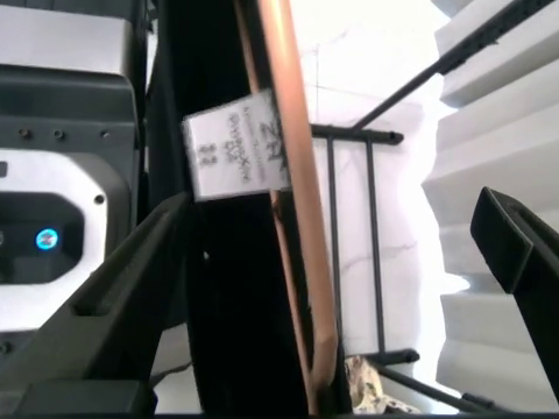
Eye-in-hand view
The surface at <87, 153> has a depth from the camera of 32.6 centimeters.
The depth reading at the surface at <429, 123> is 125.6 centimeters.
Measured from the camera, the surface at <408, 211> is 119.5 centimeters away.
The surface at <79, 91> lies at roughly 31.9 centimeters from the camera.
